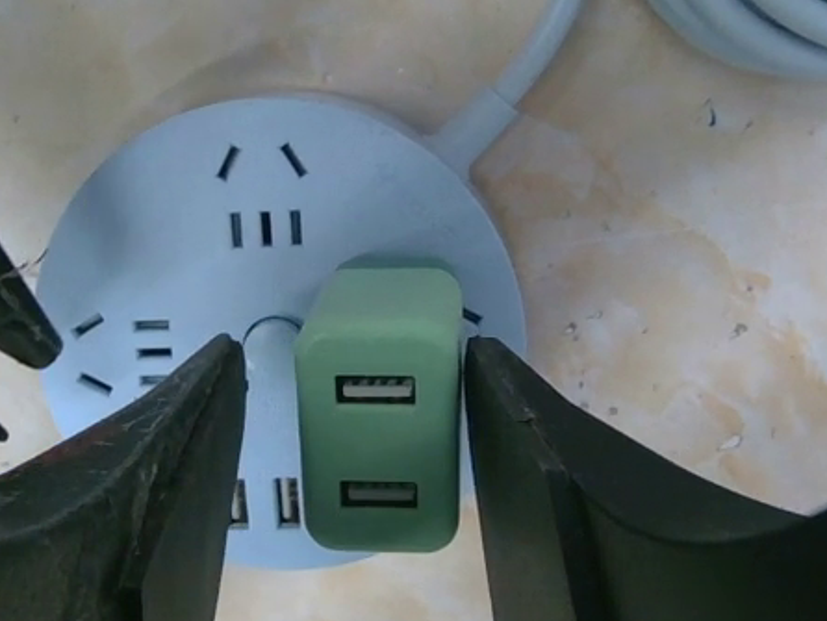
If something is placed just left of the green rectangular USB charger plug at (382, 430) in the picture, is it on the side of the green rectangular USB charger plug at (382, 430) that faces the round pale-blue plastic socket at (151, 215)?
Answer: Yes.
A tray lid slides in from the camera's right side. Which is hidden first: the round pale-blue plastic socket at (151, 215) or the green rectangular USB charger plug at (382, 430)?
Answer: The green rectangular USB charger plug.
